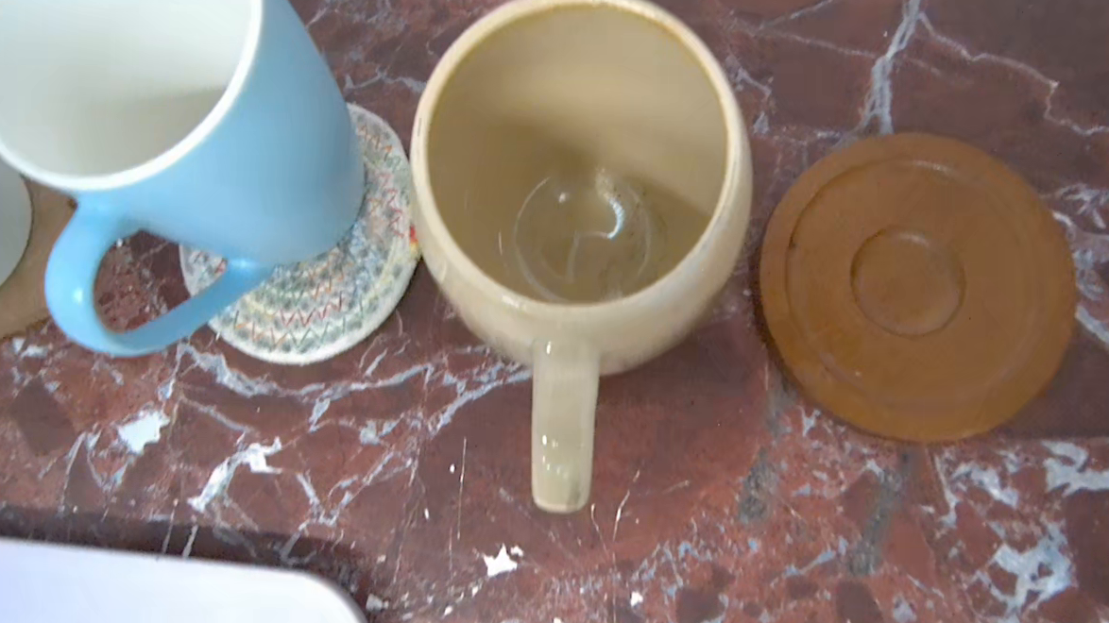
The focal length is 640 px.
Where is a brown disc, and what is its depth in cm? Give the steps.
Pixel: (917, 256)
Endpoints: (760, 286), (1074, 286)
Apparent size = 1074 - 760 = 314 px
Physical size: about 11.0 cm
Depth = focal length * physical size / apparent size = 640 * 11.0 / 314 = 22.4 cm
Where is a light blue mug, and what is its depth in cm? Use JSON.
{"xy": [149, 83], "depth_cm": 22.0}
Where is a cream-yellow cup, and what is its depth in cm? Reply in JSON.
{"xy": [577, 138], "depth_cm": 23.3}
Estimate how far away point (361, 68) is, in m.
0.286
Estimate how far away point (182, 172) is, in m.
0.166
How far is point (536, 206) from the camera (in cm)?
25.1
